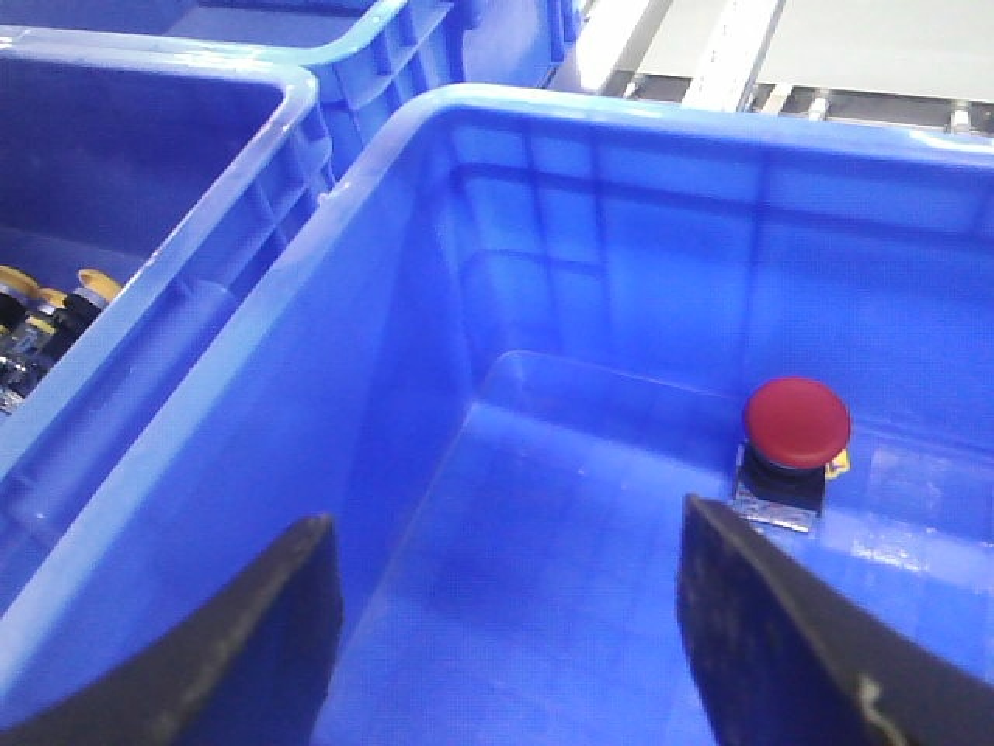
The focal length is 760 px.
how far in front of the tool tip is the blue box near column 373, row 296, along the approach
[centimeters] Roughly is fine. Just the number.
18
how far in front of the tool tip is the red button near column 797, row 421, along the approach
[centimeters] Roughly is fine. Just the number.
15
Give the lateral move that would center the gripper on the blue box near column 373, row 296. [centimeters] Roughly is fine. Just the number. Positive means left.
5
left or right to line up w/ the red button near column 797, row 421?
right
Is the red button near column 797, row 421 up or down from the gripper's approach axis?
down
